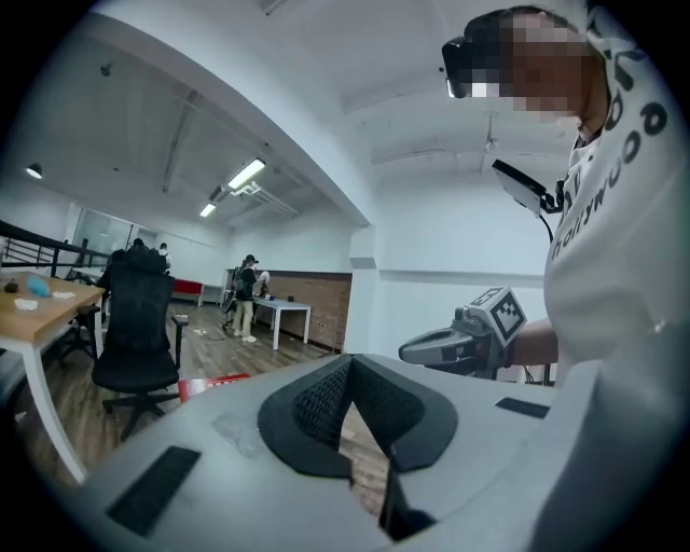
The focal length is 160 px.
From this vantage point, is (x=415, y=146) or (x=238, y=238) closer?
(x=415, y=146)

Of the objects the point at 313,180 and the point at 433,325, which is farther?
the point at 433,325

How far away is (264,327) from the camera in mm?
3689

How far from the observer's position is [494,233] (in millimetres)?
1735

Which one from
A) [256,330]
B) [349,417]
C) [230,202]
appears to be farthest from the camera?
[230,202]

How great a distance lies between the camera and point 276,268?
12.312ft

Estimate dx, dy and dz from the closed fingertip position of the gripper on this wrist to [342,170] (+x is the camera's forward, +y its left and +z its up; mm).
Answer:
(1566, 85, 1244)

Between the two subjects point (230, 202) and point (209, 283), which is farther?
point (209, 283)

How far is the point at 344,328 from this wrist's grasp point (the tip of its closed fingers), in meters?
2.770

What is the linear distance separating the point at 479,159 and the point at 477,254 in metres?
1.486

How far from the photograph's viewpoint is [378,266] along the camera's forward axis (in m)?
2.443

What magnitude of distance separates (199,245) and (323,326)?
5.597 m

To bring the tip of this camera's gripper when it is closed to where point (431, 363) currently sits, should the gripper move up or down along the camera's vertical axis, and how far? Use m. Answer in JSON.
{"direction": "down", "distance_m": 0.069}

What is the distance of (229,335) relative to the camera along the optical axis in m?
2.562

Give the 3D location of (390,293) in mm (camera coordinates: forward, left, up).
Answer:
(2442, -638, -287)

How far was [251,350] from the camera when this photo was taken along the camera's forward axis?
216.7cm

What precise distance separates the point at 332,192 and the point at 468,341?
6.242 ft

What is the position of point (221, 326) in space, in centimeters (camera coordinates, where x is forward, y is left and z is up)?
(299.4, 282.4, -113.4)

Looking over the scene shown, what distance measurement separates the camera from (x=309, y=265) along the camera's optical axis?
3.236m

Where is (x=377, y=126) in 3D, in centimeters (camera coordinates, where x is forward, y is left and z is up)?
(179.1, -40.1, 207.2)

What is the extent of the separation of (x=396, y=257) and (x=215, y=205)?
189.72 inches

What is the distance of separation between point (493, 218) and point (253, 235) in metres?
5.785

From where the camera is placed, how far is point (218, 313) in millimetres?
4024

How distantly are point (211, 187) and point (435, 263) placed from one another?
5.466 meters

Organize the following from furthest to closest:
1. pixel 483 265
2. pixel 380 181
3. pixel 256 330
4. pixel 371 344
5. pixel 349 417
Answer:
1. pixel 256 330
2. pixel 380 181
3. pixel 371 344
4. pixel 483 265
5. pixel 349 417

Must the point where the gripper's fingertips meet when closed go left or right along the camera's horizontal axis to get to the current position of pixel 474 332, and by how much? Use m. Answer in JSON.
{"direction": "right", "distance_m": 0.167}

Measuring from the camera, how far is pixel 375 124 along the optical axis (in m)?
1.760
